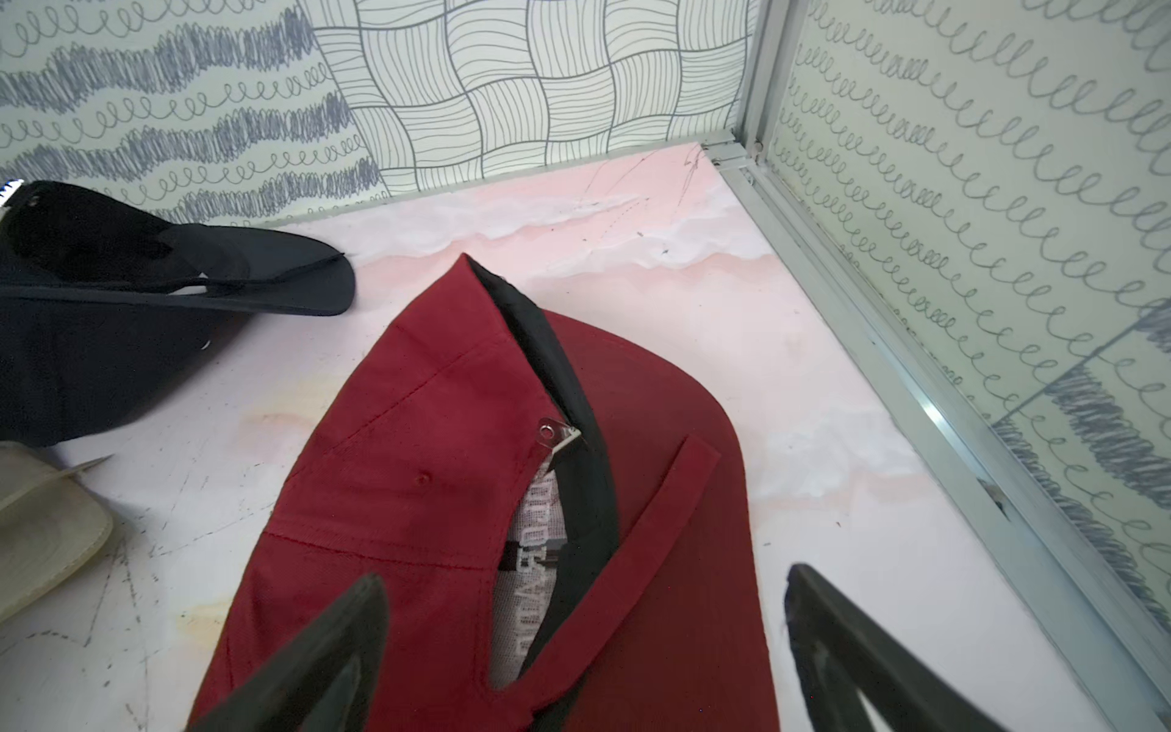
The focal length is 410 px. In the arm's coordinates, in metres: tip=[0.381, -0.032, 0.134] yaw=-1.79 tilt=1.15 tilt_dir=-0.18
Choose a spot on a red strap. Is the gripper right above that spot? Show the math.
Red strap: at (633, 545)
Spot straight below the gripper: (595, 642)
Error right in the picture ≈ 0.017 m
Error up in the picture ≈ 0.035 m
Picture right, in the arm's axes = (cos(yaw), sin(yaw)) = (cos(-1.79), sin(-1.79)) = (-0.217, -0.976)
Picture up, in the arm's axes = (-sin(yaw), cos(yaw)) = (0.976, -0.217)
Move = error right × picture right + error up × picture up = 0.017 × (-0.217, -0.976) + 0.035 × (0.976, -0.217) = (0.030, -0.024) m
New position = tip + move = (0.381, -0.032) + (0.030, -0.024) = (0.411, -0.056) m
Distance to move = √(0.030² + (-0.024)²) = 0.038 m
Lined up (within 0.02 m)? 0.038 ≥ 0.02, so no
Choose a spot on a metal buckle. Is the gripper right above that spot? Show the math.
Metal buckle: at (562, 434)
Spot straight below the gripper: (595, 642)
Error right in the picture ≈ -0.014 m
Error up in the picture ≈ 0.079 m
Picture right, in the arm's axes = (cos(yaw), sin(yaw)) = (cos(-1.79), sin(-1.79)) = (-0.217, -0.976)
Picture up, in the arm's axes = (-sin(yaw), cos(yaw)) = (0.976, -0.217)
Move = error right × picture right + error up × picture up = -0.014 × (-0.217, -0.976) + 0.079 × (0.976, -0.217) = (0.080, -0.003) m
New position = tip + move = (0.381, -0.032) + (0.080, -0.003) = (0.461, -0.035) m
Distance to move = √(0.080² + (-0.003)²) = 0.080 m
Lined up (within 0.02 m)? 0.080 ≥ 0.02, so no
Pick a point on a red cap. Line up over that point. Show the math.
Red cap: at (430, 482)
Spot straight below the gripper: (595, 642)
Error right in the picture ≈ -0.078 m
Error up in the picture ≈ 0.060 m
Picture right, in the arm's axes = (cos(yaw), sin(yaw)) = (cos(-1.79), sin(-1.79)) = (-0.217, -0.976)
Picture up, in the arm's axes = (-sin(yaw), cos(yaw)) = (0.976, -0.217)
Move = error right × picture right + error up × picture up = -0.078 × (-0.217, -0.976) + 0.060 × (0.976, -0.217) = (0.075, 0.063) m
New position = tip + move = (0.381, -0.032) + (0.075, 0.063) = (0.456, 0.031) m
Distance to move = √(0.075² + 0.063²) = 0.098 m
Lined up to begin with (within 0.02 m)? 0.098 ≥ 0.02, so no
